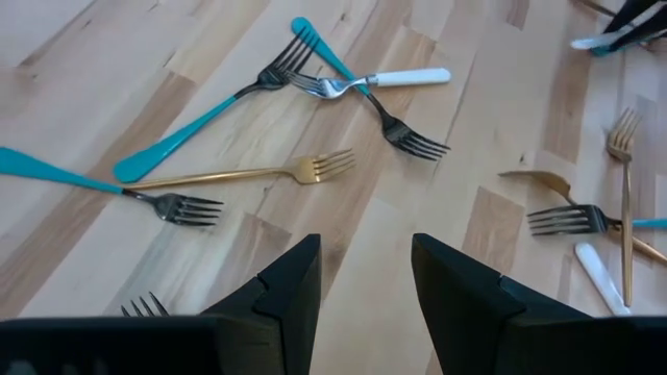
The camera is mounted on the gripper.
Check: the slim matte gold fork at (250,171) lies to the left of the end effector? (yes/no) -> Yes.
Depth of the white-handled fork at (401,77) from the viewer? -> Looking through the camera, the white-handled fork at (401,77) is about 32.8 cm away.
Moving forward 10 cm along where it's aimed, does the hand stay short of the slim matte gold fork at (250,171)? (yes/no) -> Yes.
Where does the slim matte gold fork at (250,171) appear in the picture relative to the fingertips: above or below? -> In the picture, the slim matte gold fork at (250,171) is above the fingertips.
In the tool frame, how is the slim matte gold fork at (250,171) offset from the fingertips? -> The fingertips will meet the slim matte gold fork at (250,171) after a gripper-frame move of 8.0 cm left, 2.3 cm down and 16.6 cm forward.
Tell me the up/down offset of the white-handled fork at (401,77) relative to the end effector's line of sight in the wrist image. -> In the gripper's frame, the white-handled fork at (401,77) sits relative to its pointing line, up or down, at 4.7 cm up.
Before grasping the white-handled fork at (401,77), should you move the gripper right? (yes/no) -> Yes.
